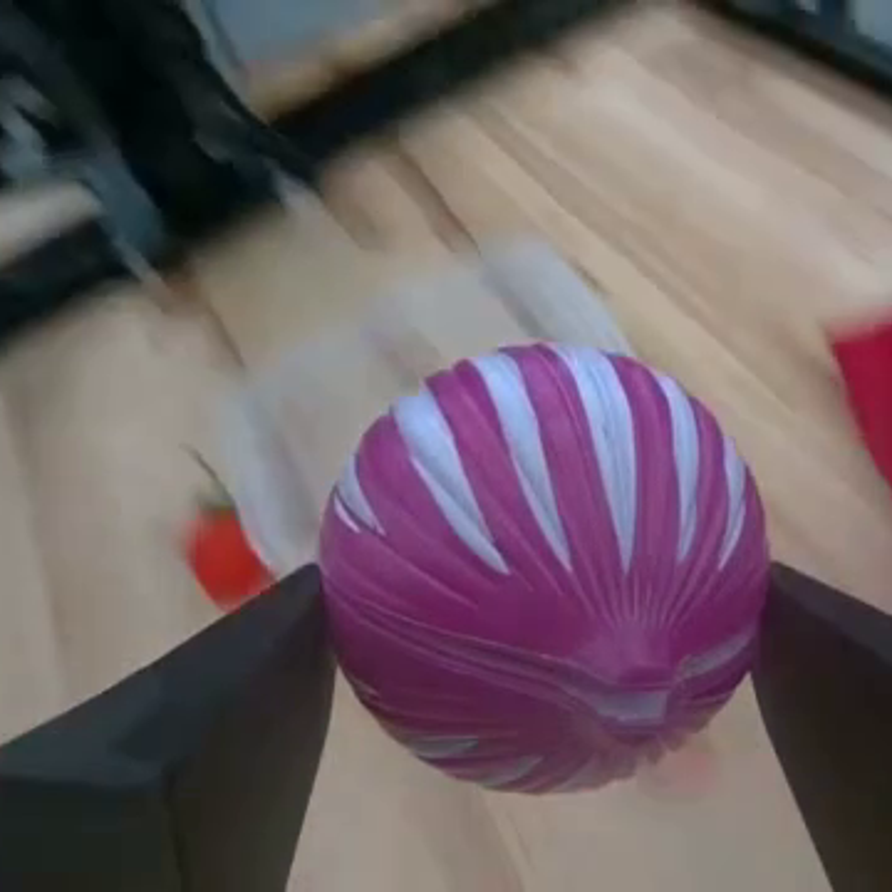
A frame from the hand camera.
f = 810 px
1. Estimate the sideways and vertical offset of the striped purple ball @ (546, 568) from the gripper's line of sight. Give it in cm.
left by 0.3, then up by 1.5
